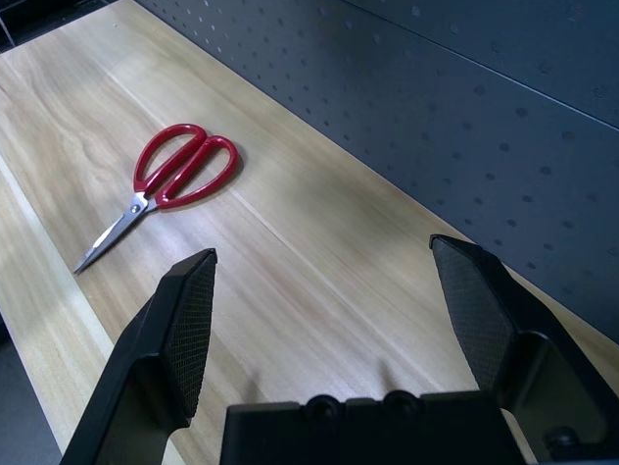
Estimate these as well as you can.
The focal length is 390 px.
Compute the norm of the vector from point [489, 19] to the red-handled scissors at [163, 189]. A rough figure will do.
10 inches.
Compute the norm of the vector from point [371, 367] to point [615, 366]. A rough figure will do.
6 inches.
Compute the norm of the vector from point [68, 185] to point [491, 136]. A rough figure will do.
13 inches.
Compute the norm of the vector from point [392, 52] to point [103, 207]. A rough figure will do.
10 inches.
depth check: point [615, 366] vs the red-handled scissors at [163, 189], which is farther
The red-handled scissors at [163, 189].
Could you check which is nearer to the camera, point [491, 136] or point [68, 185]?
Point [491, 136].
